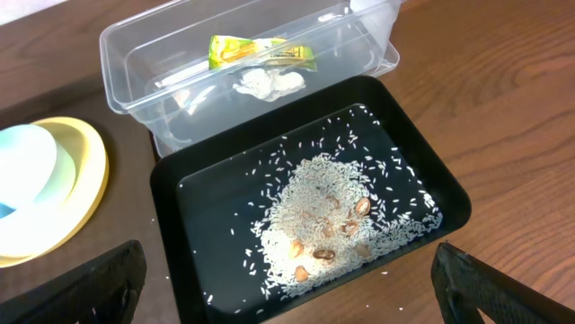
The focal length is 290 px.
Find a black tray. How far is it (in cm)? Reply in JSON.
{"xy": [204, 183], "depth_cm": 33.0}
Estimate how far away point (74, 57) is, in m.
0.459
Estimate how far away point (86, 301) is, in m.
0.069
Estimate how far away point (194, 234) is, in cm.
30.7
